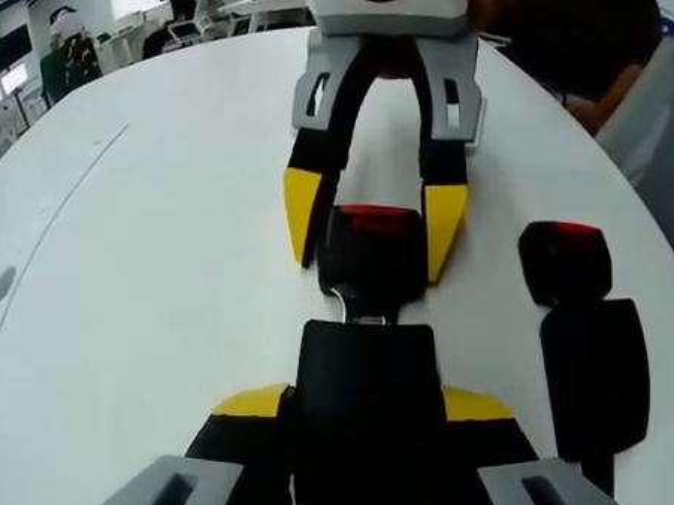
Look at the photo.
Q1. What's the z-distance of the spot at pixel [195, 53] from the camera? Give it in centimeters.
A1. 55.0 centimeters

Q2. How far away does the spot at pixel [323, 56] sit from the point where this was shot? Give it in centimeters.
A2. 14.9 centimeters

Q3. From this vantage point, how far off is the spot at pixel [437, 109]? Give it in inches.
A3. 5.4 inches

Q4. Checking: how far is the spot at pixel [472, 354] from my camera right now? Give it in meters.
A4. 0.134 meters

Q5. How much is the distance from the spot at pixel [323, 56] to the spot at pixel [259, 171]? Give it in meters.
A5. 0.107 meters

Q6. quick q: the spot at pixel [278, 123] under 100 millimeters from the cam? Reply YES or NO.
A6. NO

